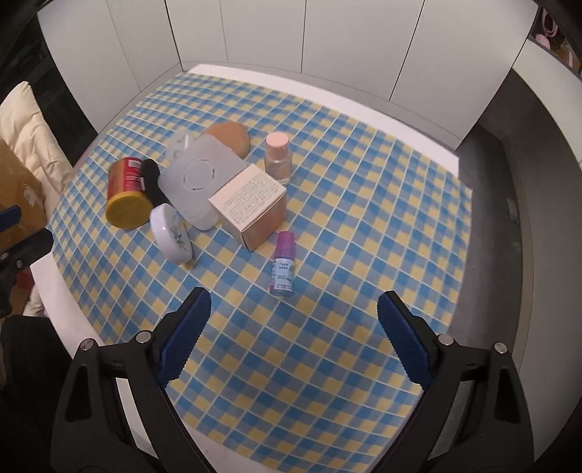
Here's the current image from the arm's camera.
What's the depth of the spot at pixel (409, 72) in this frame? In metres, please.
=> ~0.69 metres
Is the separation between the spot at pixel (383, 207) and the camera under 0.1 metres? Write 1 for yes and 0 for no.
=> 0
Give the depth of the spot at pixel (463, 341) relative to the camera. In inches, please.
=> ~23 inches
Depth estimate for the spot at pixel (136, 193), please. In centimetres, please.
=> ~18 centimetres
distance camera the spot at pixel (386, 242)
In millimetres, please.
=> ~214 millimetres
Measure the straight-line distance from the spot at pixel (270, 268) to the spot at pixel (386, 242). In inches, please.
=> ~5 inches
